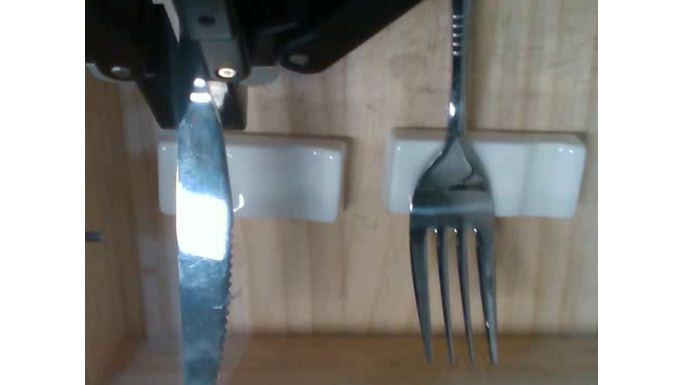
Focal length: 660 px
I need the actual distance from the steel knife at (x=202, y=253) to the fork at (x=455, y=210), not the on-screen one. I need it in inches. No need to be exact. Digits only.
4
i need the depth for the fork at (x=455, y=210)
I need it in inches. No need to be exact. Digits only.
10
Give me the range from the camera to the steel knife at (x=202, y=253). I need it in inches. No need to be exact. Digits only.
7
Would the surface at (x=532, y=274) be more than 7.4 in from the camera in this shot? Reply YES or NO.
YES.
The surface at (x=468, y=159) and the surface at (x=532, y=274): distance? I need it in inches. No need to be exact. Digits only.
3
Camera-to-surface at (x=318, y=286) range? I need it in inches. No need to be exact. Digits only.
11
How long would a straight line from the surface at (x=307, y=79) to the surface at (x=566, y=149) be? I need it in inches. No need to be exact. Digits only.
4
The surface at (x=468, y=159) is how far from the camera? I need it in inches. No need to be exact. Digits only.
10
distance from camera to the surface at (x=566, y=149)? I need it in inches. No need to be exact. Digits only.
10
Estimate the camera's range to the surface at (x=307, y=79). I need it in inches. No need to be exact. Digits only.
10
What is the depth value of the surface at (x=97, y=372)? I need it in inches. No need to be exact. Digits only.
10
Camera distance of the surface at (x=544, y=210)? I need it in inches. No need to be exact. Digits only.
10
